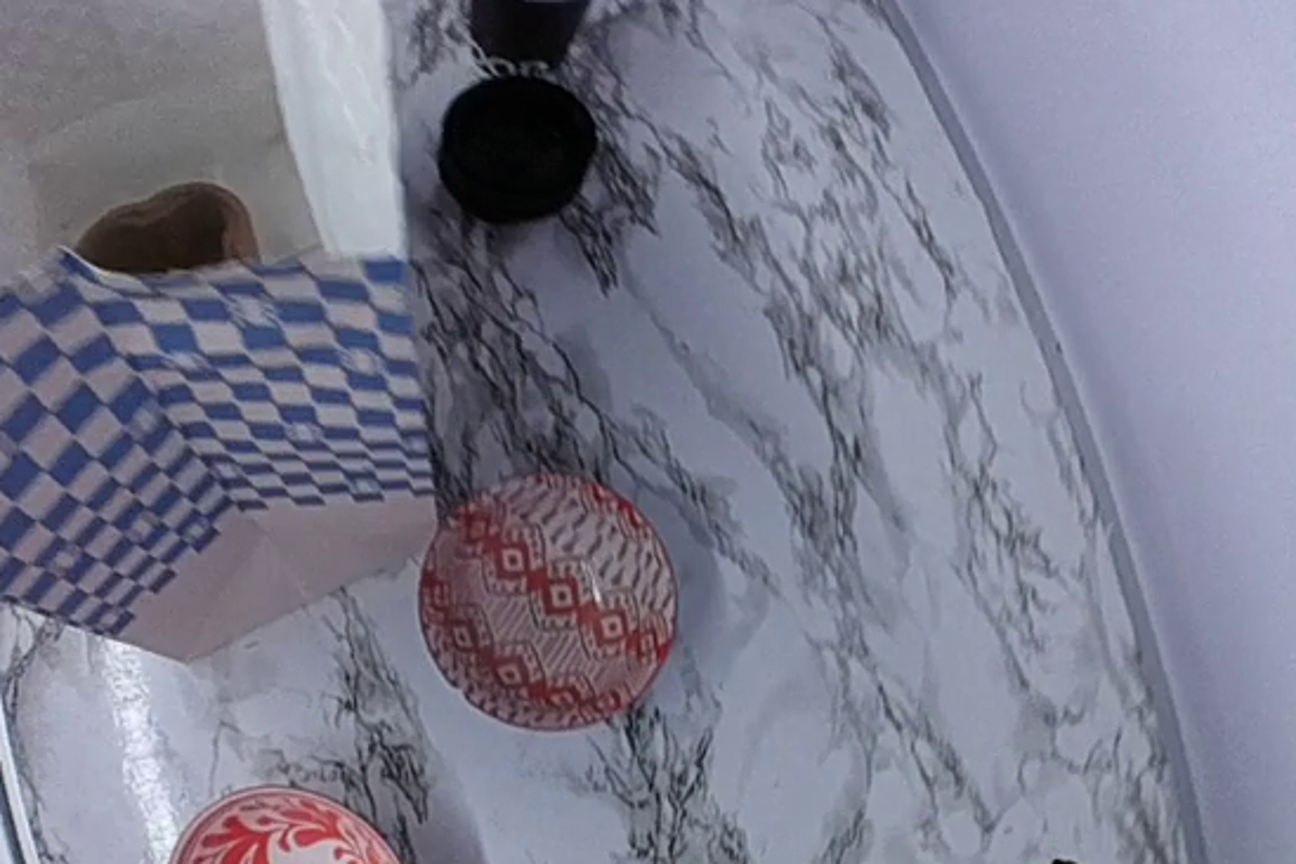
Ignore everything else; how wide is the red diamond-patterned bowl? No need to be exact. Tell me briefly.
12cm

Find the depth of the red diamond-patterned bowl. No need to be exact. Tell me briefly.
Roughly 40cm.

